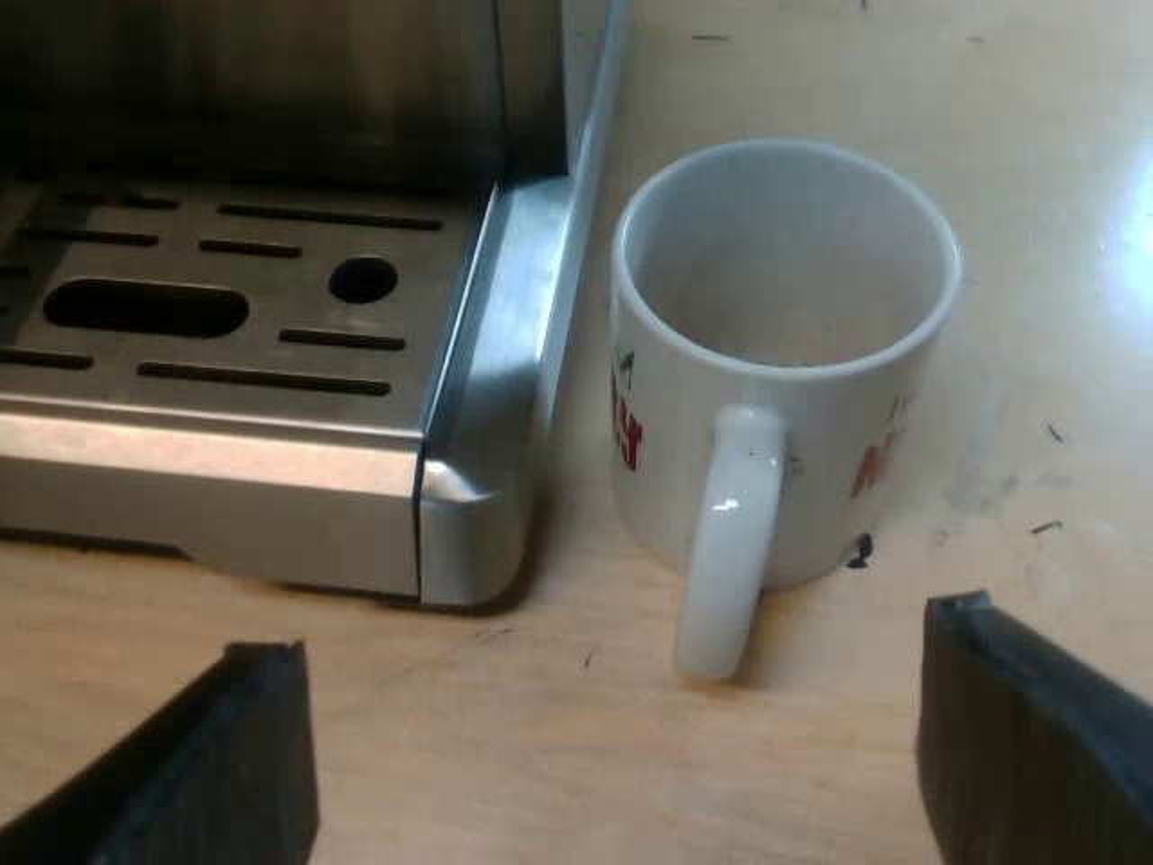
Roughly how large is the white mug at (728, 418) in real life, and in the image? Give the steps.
Actual size ≈ 12.2 cm
Edge pixels: (674, 569), (829, 146)
Size in pixels = √((829 - 674)² + (569 - 146)²) = 451 px
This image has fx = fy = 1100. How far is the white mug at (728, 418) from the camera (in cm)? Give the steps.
Depth = focal length × actual size / size in pixels = 1100 × 12.2 / 451 = 29.8 cm
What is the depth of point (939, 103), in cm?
45.4
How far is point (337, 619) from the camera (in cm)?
30.9
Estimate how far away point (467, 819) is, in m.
0.28
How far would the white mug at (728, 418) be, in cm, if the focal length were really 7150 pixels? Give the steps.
Depth = focal length × actual size / size in pixels = 7150 × 12.2 / 451 = 193.4 cm
